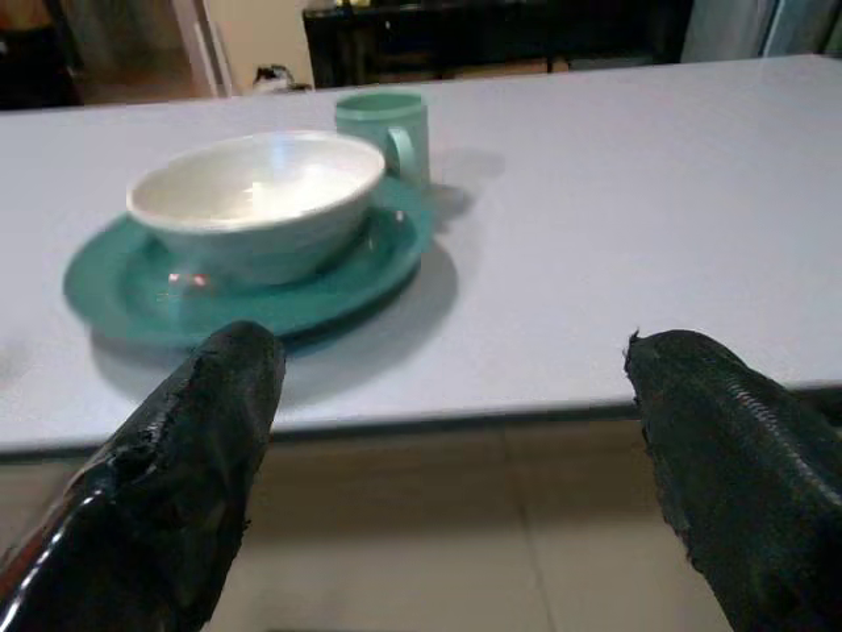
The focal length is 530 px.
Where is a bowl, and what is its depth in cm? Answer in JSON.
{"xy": [253, 210], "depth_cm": 35.7}
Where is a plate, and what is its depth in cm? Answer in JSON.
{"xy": [138, 295], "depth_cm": 31.7}
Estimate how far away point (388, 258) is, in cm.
31.8
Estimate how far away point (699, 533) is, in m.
0.07
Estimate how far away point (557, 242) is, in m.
0.36
